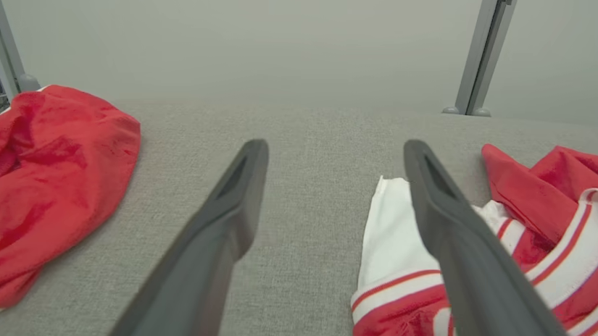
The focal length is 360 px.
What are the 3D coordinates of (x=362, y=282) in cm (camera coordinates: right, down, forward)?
(4.3, 7.5, 24.1)

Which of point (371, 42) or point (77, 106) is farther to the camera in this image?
point (371, 42)

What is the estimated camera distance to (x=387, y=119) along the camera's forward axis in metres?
0.443

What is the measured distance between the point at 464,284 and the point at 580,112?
2.929 feet

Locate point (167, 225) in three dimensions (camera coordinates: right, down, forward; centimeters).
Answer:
(-10.1, 4.4, 29.7)

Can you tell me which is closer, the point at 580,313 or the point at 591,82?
the point at 580,313

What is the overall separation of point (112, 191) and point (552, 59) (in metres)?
0.795

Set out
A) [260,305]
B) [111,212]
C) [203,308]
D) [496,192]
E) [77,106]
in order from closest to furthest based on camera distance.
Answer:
[203,308] → [260,305] → [496,192] → [111,212] → [77,106]

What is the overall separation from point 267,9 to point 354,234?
1.834 feet

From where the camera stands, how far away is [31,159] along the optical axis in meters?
0.322

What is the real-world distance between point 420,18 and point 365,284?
0.586 metres

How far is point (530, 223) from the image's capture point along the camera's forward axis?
0.773 ft

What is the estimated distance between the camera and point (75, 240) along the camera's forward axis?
275 millimetres

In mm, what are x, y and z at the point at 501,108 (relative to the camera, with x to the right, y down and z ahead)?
(455, -131, 738)

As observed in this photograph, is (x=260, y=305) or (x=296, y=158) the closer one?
(x=260, y=305)

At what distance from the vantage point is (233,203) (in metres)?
0.080

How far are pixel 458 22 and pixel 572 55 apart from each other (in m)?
0.256

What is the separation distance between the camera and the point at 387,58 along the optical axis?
708 millimetres

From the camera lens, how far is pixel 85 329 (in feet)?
0.777

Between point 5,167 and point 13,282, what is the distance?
120 mm

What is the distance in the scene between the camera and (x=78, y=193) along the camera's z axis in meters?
0.298

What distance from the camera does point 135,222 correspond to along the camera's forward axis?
0.301 metres

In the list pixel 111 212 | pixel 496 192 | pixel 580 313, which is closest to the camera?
pixel 580 313
